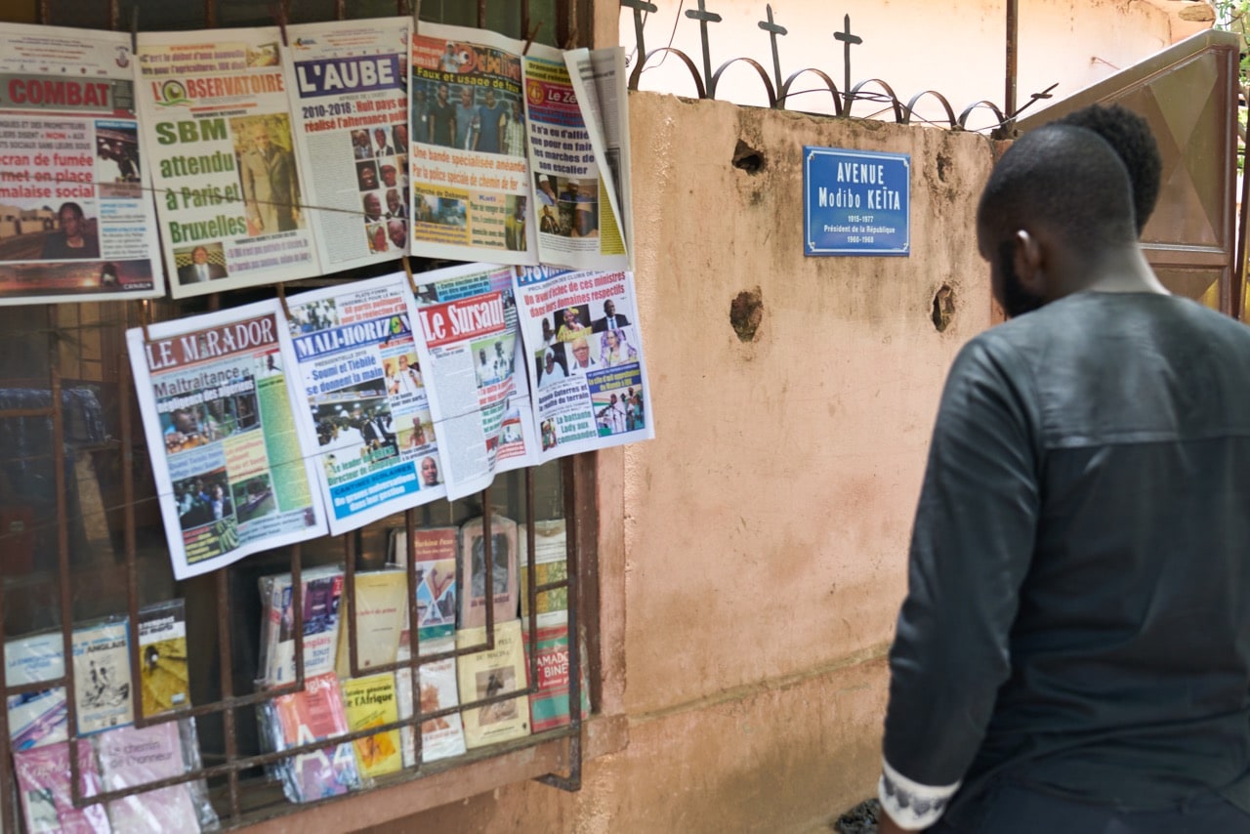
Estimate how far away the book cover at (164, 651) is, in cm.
240.2
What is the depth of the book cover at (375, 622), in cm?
268.4
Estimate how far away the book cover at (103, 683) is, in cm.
232.6
